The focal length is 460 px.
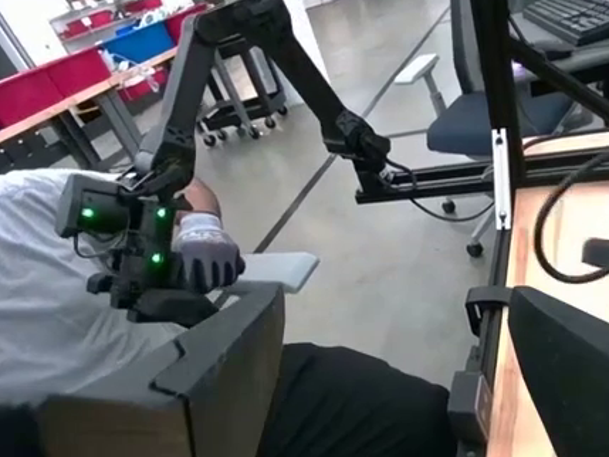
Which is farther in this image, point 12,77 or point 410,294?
point 12,77

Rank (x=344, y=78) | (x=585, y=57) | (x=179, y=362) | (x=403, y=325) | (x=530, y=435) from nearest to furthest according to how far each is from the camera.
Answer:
(x=179, y=362) < (x=530, y=435) < (x=585, y=57) < (x=403, y=325) < (x=344, y=78)

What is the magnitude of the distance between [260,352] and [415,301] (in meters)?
1.898

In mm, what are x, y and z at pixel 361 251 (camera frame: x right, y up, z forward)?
(298, -122, 2369)

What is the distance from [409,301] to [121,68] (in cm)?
261.9

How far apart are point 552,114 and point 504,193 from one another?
79.5 centimetres

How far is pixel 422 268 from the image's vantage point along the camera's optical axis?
6.763 feet

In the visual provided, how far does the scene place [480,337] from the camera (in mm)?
507

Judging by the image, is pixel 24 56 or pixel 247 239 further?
pixel 24 56

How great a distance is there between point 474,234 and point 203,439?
214.4cm

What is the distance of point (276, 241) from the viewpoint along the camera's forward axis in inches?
110.35

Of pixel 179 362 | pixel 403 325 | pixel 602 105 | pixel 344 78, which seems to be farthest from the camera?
pixel 344 78

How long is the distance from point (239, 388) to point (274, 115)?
5009 millimetres

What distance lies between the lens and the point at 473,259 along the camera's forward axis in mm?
1982

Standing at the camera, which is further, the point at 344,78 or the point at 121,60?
the point at 344,78

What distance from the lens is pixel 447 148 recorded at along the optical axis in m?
1.715

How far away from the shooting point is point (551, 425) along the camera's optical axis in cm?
8.3

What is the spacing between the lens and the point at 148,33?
136.37 inches

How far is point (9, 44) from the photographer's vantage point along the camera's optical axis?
4841 mm

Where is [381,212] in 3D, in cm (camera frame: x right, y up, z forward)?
(44.6, 9.4, 262.7)

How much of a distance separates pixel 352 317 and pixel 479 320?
1.447m

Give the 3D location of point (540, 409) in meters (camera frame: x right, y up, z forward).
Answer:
(0.047, -0.036, 0.087)

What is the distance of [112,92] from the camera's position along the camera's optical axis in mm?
3346
